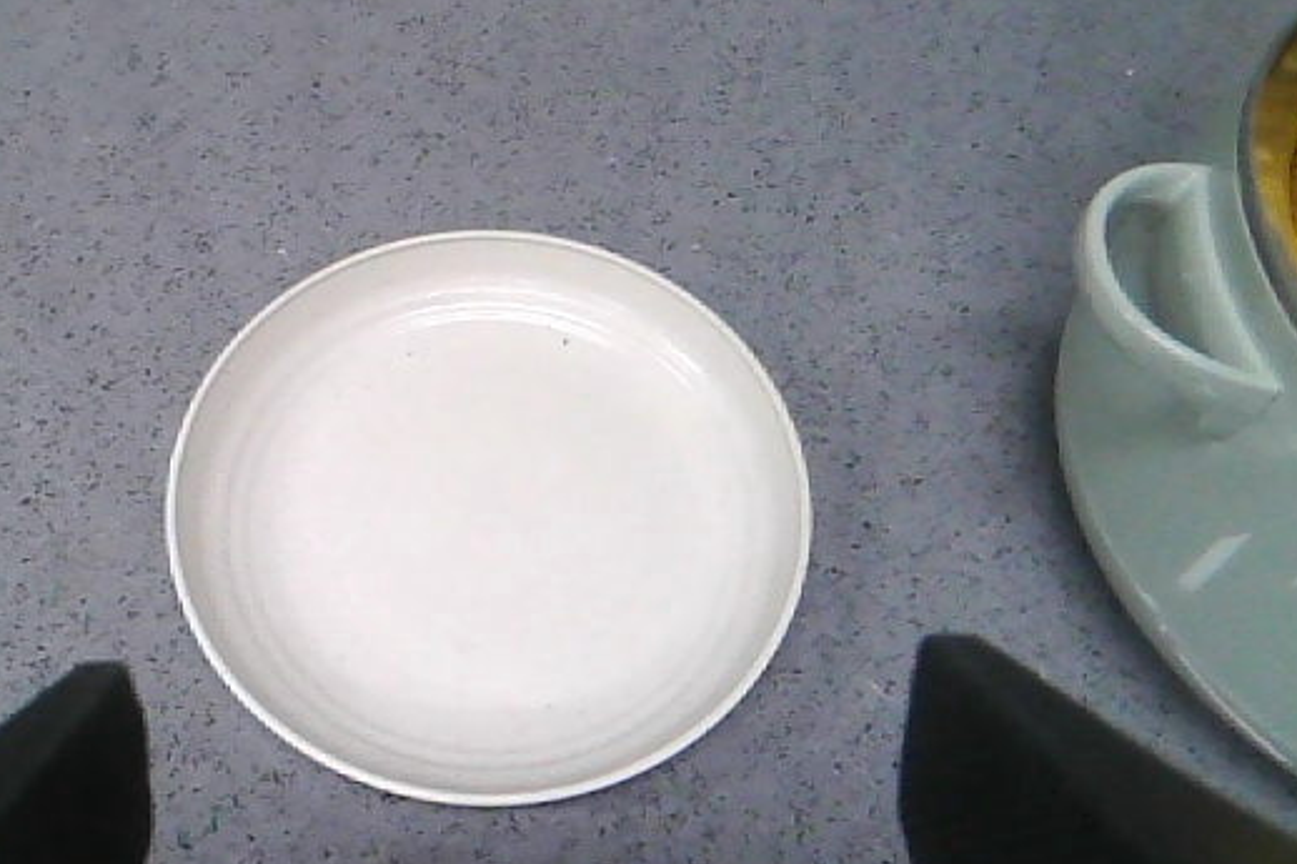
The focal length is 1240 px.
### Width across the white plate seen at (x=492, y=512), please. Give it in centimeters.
19cm.

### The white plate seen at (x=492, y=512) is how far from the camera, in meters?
0.40m.

